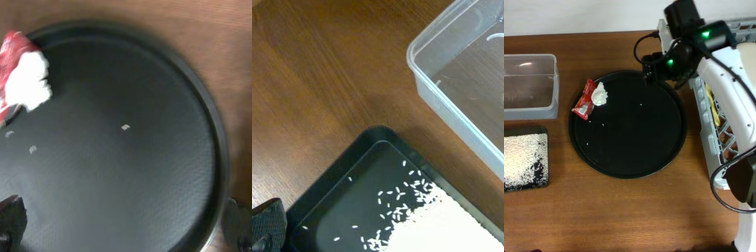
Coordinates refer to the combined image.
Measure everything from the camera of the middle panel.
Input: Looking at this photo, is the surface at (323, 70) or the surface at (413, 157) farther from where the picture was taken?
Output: the surface at (323, 70)
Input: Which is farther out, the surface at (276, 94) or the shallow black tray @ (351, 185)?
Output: the surface at (276, 94)
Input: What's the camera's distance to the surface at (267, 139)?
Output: approximately 33.3 centimeters
